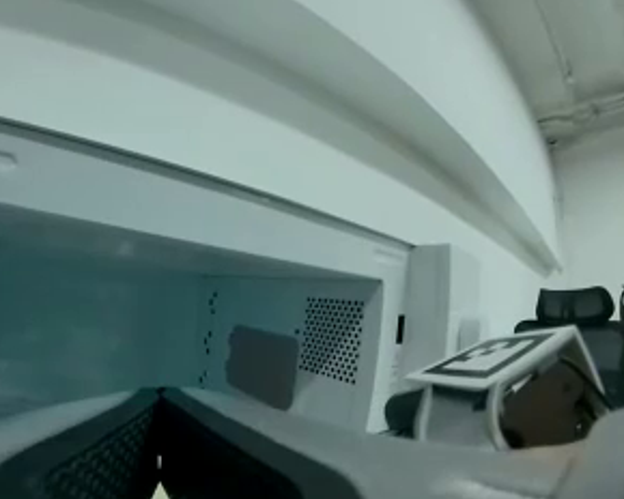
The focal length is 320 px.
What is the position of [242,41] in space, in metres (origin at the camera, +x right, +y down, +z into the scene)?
(-0.114, -0.434, 0.605)

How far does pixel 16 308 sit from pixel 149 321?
165mm

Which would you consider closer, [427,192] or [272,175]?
[272,175]

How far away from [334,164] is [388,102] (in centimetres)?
24.8

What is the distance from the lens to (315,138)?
75.3 cm

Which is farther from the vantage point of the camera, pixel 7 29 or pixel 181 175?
pixel 7 29

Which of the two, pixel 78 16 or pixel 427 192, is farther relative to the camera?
pixel 427 192

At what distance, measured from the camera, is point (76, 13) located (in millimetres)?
359

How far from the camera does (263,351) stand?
330 mm

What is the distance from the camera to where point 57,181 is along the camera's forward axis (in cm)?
9.2

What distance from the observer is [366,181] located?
2.930 ft

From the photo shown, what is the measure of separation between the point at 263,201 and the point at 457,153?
1.166 metres

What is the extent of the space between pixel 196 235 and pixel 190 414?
0.079 meters

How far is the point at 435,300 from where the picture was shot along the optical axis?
0.277 m

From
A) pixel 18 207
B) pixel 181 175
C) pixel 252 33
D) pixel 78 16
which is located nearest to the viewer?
pixel 18 207

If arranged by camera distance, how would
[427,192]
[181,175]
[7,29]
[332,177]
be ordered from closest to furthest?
[181,175] → [7,29] → [332,177] → [427,192]

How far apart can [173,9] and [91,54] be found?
7.96 inches

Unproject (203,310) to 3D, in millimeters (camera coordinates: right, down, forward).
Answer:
(-138, 83, 411)

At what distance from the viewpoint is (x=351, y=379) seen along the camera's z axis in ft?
0.860

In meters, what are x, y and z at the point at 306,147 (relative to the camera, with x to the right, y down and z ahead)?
(-0.004, -0.225, 0.729)

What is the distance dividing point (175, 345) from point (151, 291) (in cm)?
8.0

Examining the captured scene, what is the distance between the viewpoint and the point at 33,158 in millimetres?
85

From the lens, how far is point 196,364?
0.402 metres
